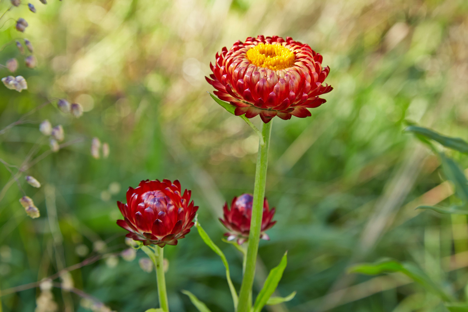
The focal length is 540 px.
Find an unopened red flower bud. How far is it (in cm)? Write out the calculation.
Location: (244, 218)
Edge pixels: (221, 221), (274, 214)
Size in pixels = sqrt((274 - 221)^2 + (221 - 214)^2) = 53 px
True size ≈ 2.4 cm
Depth = focal length * true size / size in pixels = 540 * 2.4 / 53 = 24.5 cm
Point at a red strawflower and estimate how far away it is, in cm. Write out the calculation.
Location: (269, 78)
Edge pixels: (206, 77), (332, 88)
Size in pixels = sqrt((332 - 206)^2 + (88 - 77)^2) = 126 px
True size ≈ 4.6 cm
Depth = focal length * true size / size in pixels = 540 * 4.6 / 126 = 19.7 cm
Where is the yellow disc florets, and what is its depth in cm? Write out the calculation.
Location: (271, 56)
Edge pixels: (247, 53), (294, 59)
Size in pixels = sqrt((294 - 247)^2 + (59 - 53)^2) = 47 px
True size ≈ 1.8 cm
Depth = focal length * true size / size in pixels = 540 * 1.8 / 47 = 20.7 cm
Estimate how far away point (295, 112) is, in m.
0.202
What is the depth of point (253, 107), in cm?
19.6
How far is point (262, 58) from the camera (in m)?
0.204
